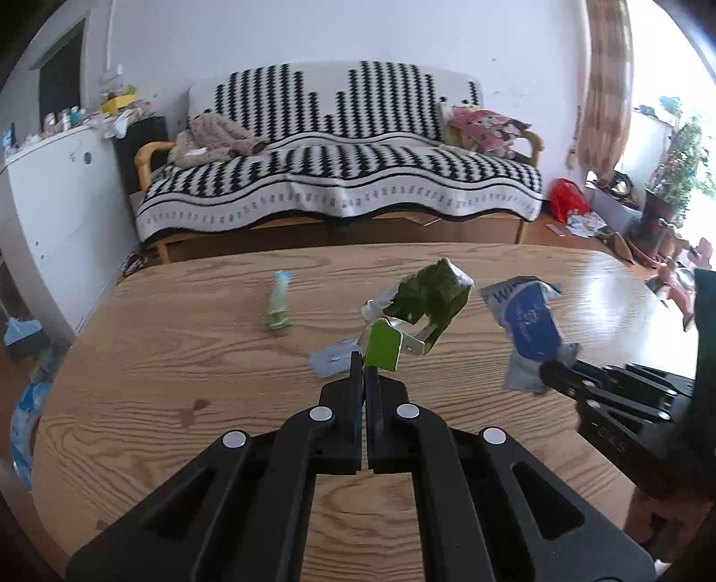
### what is distance of the spot at (130, 234) to the camera
I need it in centimeters.
Approximately 114.6cm.

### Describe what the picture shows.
A black gripper holds a crumpled green and white packet above a wooden table with other wrappers nearby, in a living room with a covered sofa against the wall.

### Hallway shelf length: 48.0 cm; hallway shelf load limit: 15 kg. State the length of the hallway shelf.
48.0 cm

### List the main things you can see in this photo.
I can see a wooden table with wrappers on it, black gripper jaws, a sofa with a black and white cover, a white cabinet, a curtain and a potted plant.

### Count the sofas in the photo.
There is one sofa.

### Compute the depth of the spot at (580, 200) in camera coordinates. I need it in centimeters.
Close to 164.8cm.

